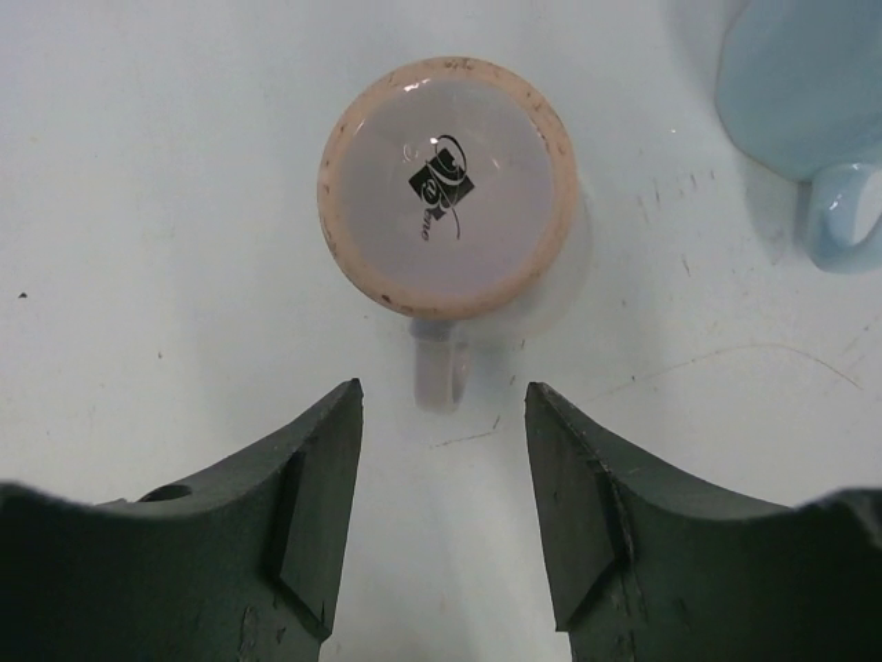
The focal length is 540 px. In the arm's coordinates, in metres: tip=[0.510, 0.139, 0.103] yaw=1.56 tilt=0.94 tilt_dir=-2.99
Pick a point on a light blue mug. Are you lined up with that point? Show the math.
Light blue mug: pixel (801, 68)
Where the gripper would land if lowered straight down: (485, 381)
Error right in the picture ≈ 0.103 m
Error up in the picture ≈ 0.096 m
Picture right, in the arm's axes = (cos(yaw), sin(yaw)) = (cos(1.56), sin(1.56)) = (0.011, 1.000)
Picture up, in the arm's axes = (-sin(yaw), cos(yaw)) = (-1.000, 0.011)
Move = error right * picture right + error up * picture up = 0.103 * (0.011, 1.000) + 0.096 * (-1.000, 0.011) = (-0.095, 0.104) m
New position = tip + move = (0.510, 0.139) + (-0.095, 0.104) = (0.415, 0.243) m
Length of the move = sqrt((-0.095)^2 + 0.104^2) = 0.141 m
Lined up (within 0.02 m)? 0.141 >= 0.02, so no
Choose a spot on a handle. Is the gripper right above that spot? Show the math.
Handle: pixel (837, 186)
Where the gripper would land if lowered straight down: (485, 381)
Error right in the picture ≈ 0.125 m
Error up in the picture ≈ 0.067 m
Picture right, in the arm's axes = (cos(yaw), sin(yaw)) = (cos(1.56), sin(1.56)) = (0.011, 1.000)
Picture up, in the arm's axes = (-sin(yaw), cos(yaw)) = (-1.000, 0.011)
Move = error right * picture right + error up * picture up = 0.125 * (0.011, 1.000) + 0.067 * (-1.000, 0.011) = (-0.066, 0.126) m
New position = tip + move = (0.510, 0.139) + (-0.066, 0.126) = (0.444, 0.265) m
Length of the move = sqrt((-0.066)^2 + 0.126^2) = 0.142 m
Lined up (within 0.02 m)? 0.142 >= 0.02, so no
